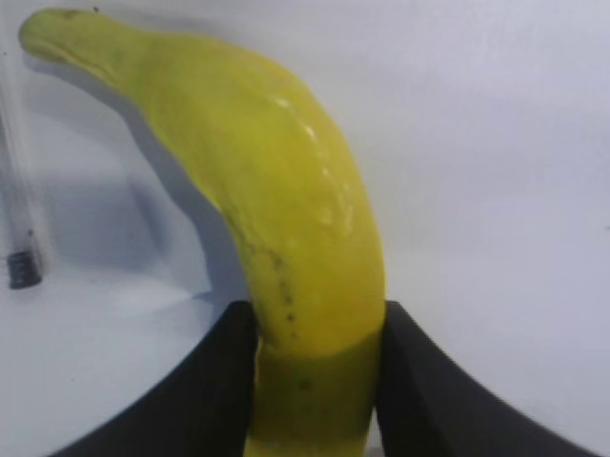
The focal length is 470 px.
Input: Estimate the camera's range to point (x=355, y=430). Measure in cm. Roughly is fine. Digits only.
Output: 10
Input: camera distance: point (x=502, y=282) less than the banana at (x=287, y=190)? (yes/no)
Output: no
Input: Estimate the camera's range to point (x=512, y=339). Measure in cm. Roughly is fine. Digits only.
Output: 14
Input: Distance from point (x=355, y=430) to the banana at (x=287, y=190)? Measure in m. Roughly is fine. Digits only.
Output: 0.05
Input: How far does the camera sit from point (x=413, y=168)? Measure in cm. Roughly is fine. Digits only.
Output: 13
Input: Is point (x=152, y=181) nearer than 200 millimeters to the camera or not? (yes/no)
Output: yes
